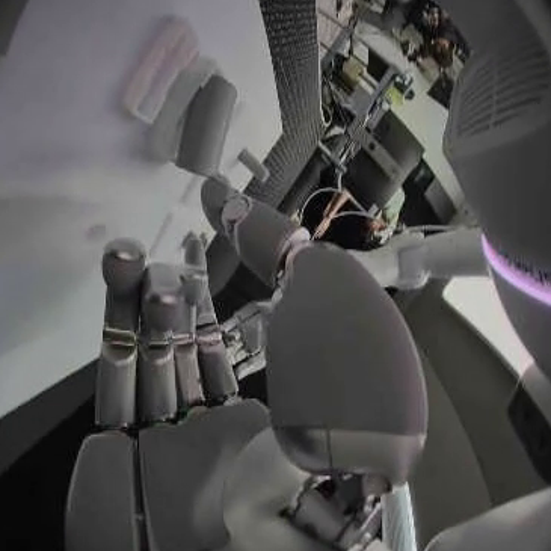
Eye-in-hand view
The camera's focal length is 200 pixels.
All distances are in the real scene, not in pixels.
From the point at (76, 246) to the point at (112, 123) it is 7.9cm.
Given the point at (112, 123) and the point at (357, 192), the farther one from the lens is the point at (357, 192).
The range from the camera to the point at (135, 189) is 13.4cm.
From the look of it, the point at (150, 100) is 9.6cm from the camera.
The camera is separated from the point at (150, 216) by 17.2cm.
